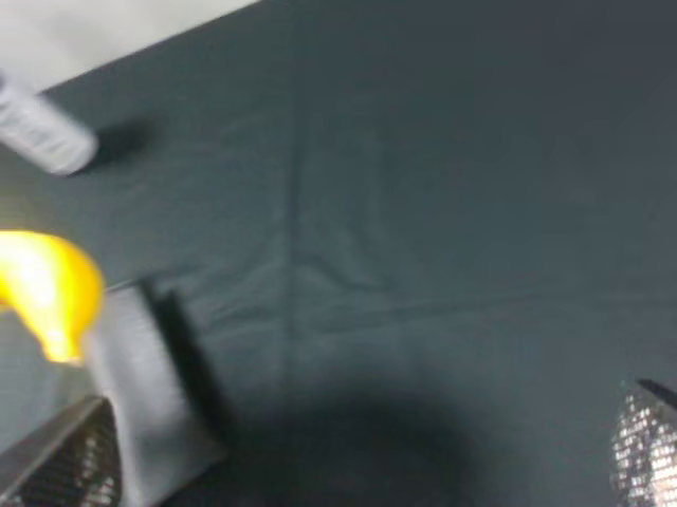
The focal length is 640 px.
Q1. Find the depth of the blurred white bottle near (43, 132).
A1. Around 0.576m

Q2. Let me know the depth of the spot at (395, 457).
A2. Around 0.377m

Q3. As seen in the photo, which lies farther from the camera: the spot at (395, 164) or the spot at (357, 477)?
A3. The spot at (395, 164)

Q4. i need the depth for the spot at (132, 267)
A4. Around 0.549m

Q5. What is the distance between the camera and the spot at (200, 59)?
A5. Around 0.632m

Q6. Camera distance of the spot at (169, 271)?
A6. Around 0.525m

